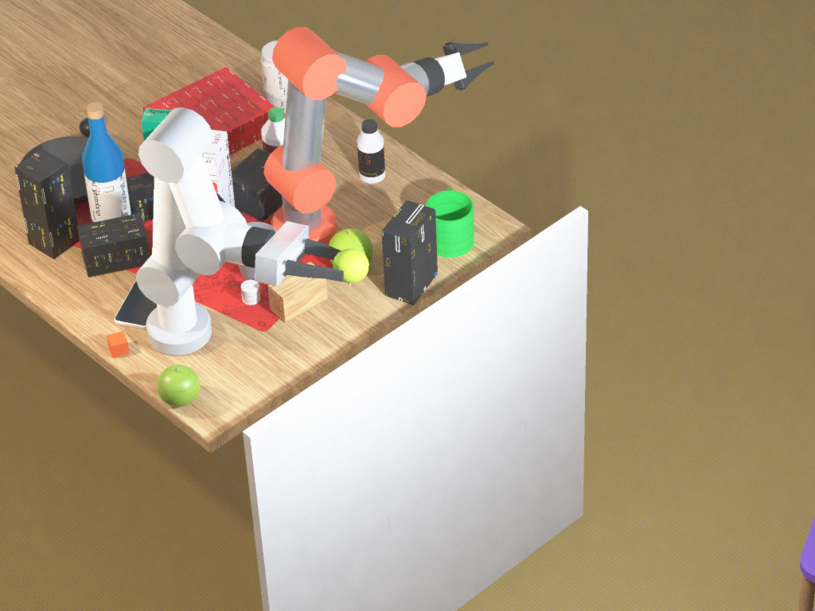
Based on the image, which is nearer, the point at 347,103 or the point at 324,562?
the point at 324,562

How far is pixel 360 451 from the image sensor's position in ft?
14.947

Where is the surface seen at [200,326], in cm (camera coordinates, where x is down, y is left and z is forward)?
(3.8, 37.7, 462.9)

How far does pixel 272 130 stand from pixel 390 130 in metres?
1.324

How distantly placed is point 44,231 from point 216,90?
52.0cm

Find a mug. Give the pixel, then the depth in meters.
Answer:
(453, 223), 4.736 meters

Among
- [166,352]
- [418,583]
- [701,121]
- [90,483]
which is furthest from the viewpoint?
[701,121]

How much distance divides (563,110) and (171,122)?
209.3 cm

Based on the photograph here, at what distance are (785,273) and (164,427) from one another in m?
1.456

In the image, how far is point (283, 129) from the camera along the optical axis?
490.8cm

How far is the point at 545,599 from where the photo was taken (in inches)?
200.75

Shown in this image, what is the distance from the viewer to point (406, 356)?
4509 millimetres

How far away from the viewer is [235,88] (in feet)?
16.731

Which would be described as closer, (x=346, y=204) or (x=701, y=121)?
(x=346, y=204)

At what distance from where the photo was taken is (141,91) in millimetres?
5201

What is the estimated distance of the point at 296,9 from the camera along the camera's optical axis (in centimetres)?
658.6

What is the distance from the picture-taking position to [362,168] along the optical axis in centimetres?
494.3

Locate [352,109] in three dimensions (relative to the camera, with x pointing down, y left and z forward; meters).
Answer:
(-0.485, 0.135, 6.273)
